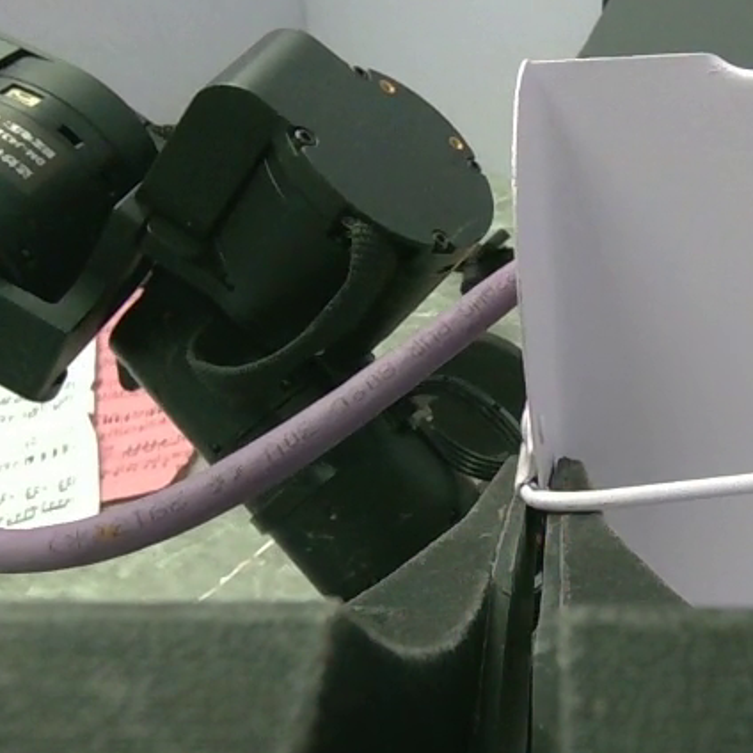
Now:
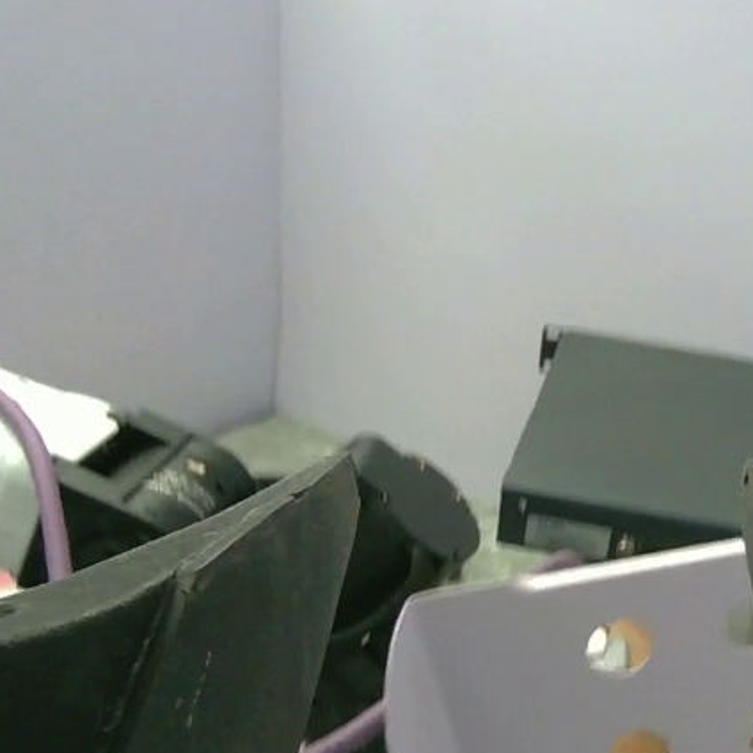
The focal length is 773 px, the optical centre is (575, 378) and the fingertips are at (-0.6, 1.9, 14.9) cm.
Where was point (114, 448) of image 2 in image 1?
out of view
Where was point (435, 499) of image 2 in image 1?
[409, 142]
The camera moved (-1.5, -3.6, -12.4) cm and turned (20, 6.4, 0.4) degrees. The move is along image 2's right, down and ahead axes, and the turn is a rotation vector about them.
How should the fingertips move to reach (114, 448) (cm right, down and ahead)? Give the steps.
Same point in image 1: out of view, so can't triangulate
Estimated depth ≈ 32.0 cm
Right of the camera ≈ -19.3 cm
Down from the camera ≈ 2.9 cm
Offset = (right, down, depth) − fingertips = (-19.3, 2.9, 32.0) − (-0.6, 1.9, 14.9) = (-18.7, 1.0, 17.1) cm
Between the fingers? no
